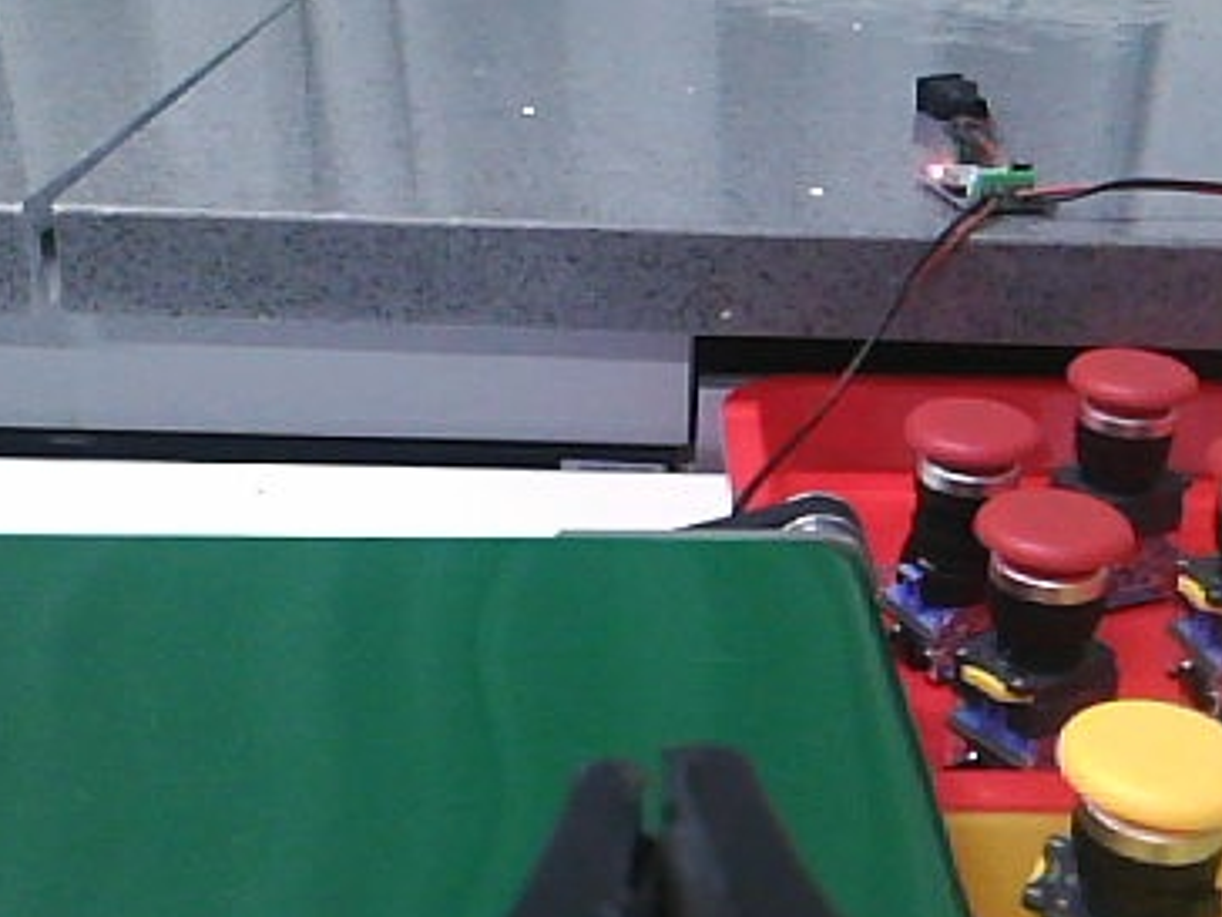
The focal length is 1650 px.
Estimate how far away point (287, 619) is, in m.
0.37
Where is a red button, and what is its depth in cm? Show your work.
Pixel: (965, 434)
Endpoints: (904, 427), (1034, 445)
Apparent size = √((1034 − 904)² + (445 − 427)²) = 131 px
True size ≈ 3.5 cm
Distance from the camera = focal length × true size / apparent size = 1650 × 3.5 / 131 = 44.1 cm
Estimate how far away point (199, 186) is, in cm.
58.3
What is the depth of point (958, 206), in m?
0.59
